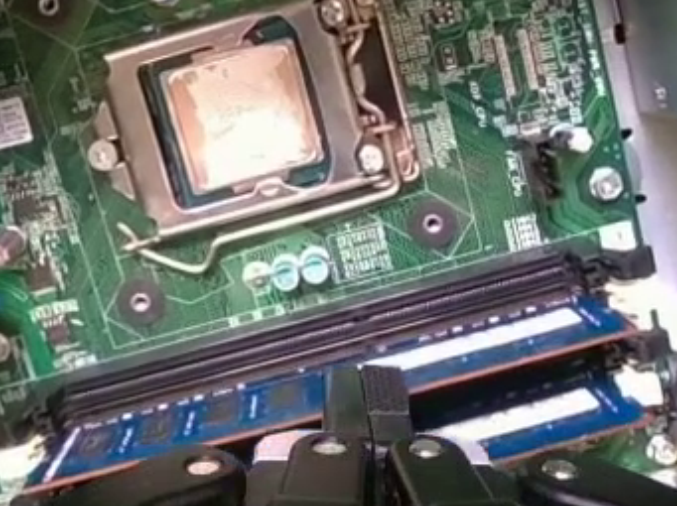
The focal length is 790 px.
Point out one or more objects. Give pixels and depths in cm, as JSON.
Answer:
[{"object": "processor", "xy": [241, 120], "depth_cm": 18.2}]

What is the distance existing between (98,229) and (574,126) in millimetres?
117

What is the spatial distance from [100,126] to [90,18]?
0.025 metres

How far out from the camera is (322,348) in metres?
0.195

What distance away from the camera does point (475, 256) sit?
197 millimetres

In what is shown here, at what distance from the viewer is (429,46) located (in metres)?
0.185

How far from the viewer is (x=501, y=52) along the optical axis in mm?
186

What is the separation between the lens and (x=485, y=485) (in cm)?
11.1

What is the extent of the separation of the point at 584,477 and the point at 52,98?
14.1 cm

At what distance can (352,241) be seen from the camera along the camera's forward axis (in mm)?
195

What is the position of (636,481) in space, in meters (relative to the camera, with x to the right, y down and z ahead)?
(0.040, 0.031, 0.112)

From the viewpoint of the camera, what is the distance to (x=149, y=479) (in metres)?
0.111

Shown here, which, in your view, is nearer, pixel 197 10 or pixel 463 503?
pixel 463 503

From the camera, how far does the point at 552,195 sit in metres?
0.191

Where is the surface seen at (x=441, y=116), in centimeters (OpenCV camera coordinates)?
(2.5, -3.3, 18.8)

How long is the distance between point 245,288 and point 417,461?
84mm
